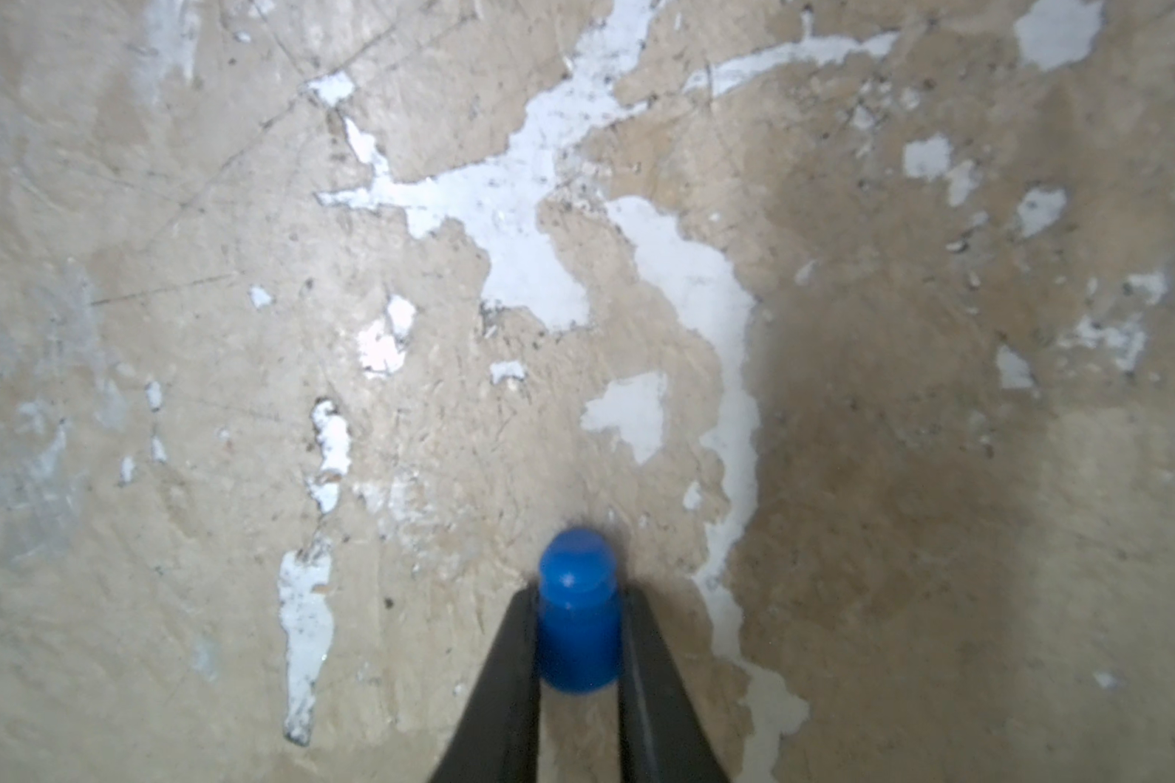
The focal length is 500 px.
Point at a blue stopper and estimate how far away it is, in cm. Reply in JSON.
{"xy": [578, 611], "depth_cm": 8.5}
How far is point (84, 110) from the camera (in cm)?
8.4
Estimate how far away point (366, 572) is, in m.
0.097
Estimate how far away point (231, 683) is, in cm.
10.1
